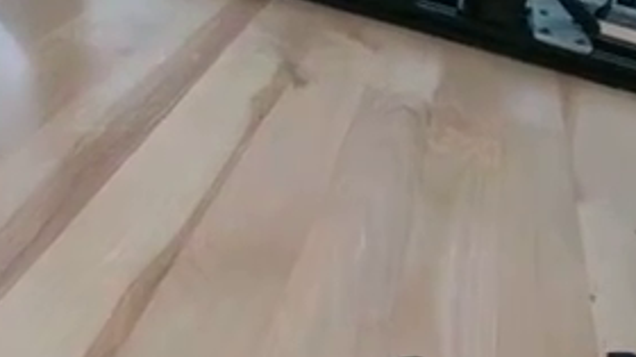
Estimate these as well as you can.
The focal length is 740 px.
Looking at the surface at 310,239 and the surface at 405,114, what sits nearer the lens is the surface at 310,239.
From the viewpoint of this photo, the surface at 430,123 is 47.0 centimeters away.
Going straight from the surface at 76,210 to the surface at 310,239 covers 9.9 centimeters.
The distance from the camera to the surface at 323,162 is 40.4 centimeters.
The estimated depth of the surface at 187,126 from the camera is 41.2 centimeters.
